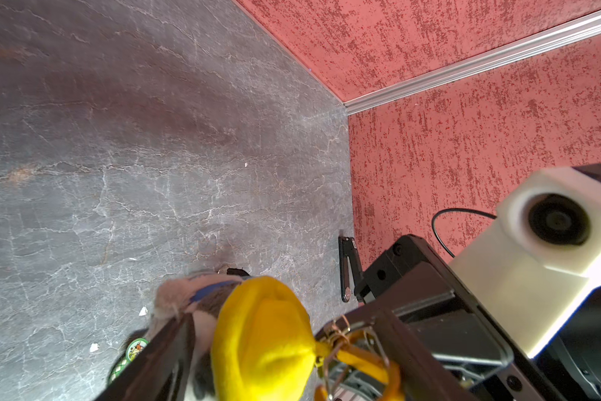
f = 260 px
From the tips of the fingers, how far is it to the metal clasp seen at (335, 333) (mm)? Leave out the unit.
24
